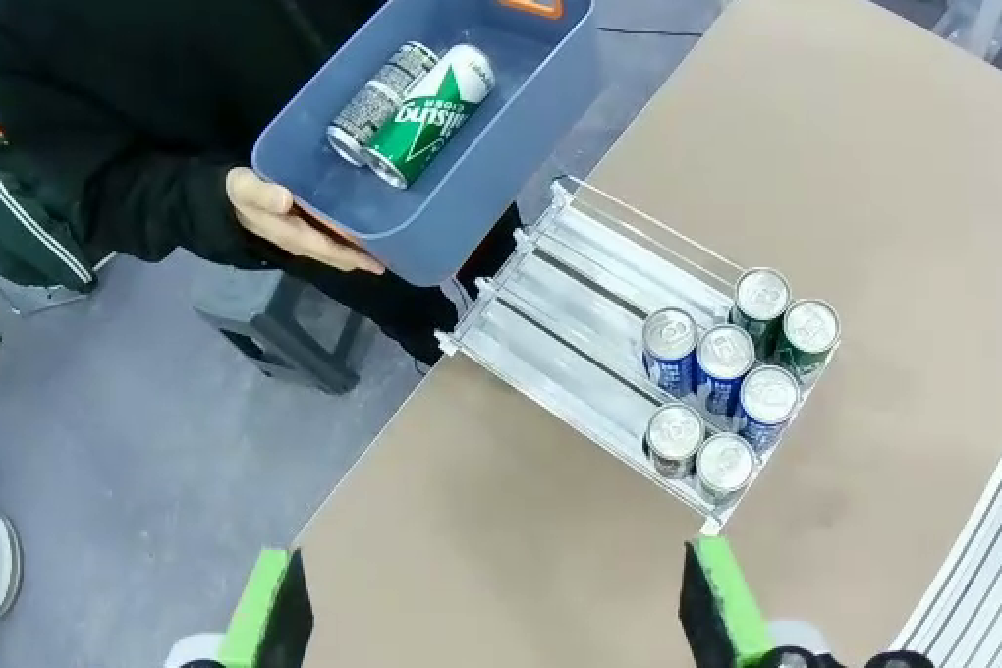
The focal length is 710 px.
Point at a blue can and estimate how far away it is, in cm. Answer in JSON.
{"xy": [670, 331], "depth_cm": 62.4}
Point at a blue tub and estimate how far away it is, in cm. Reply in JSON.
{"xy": [529, 20], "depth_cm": 60.8}
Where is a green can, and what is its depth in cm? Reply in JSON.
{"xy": [446, 95], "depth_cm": 57.1}
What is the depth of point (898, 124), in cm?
77.5
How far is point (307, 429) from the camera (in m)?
1.86
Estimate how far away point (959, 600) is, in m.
0.69
